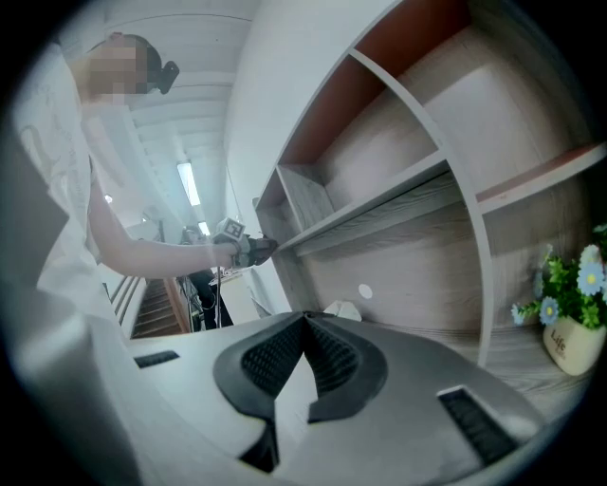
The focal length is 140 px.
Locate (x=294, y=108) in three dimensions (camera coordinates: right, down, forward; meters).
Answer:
(-0.037, -0.502, 0.433)

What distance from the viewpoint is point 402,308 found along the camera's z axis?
1.028ft

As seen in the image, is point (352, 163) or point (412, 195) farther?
point (352, 163)

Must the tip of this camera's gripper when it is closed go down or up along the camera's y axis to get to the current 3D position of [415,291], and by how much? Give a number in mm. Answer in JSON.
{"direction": "down", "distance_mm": 70}

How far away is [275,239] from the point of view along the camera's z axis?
2.121 ft

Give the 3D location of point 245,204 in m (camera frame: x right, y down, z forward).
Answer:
(-0.570, -0.342, 1.302)

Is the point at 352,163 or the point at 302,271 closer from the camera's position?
the point at 352,163

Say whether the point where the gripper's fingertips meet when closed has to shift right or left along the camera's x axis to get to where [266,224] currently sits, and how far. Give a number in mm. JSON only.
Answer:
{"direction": "left", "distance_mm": 168}

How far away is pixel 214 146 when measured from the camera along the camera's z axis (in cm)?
175.9

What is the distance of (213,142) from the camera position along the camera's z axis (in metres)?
1.687

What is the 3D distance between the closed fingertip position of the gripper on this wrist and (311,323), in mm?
19

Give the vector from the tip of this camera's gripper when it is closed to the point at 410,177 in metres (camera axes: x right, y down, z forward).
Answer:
(0.132, -0.128, 0.032)

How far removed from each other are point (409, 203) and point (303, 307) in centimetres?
58.5

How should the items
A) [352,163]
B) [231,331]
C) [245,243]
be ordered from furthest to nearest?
[245,243] → [352,163] → [231,331]

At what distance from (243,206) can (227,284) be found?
32.57 inches

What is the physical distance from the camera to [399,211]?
264 millimetres

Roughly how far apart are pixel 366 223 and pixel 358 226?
0.025 metres

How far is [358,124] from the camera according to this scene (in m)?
0.276

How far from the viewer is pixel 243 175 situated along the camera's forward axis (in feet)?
3.798

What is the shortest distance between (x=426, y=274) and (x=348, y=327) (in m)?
0.293

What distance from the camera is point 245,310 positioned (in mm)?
1432

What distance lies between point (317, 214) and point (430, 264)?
297 mm

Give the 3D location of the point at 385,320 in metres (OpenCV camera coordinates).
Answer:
(0.245, 0.242, 0.364)

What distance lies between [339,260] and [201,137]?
241.1 centimetres

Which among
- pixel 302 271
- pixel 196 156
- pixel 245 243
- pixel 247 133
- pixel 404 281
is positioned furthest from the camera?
pixel 196 156

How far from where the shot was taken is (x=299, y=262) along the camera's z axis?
2.197ft

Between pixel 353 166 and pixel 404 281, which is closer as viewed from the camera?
pixel 404 281
